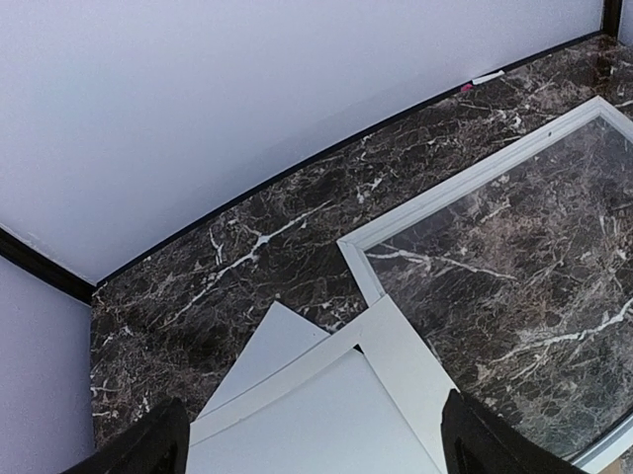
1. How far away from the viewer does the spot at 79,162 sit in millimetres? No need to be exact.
387 millimetres
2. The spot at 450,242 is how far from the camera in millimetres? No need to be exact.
337 millimetres
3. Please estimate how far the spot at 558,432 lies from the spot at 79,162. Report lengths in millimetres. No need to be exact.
624 millimetres
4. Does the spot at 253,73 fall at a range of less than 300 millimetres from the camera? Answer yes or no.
no
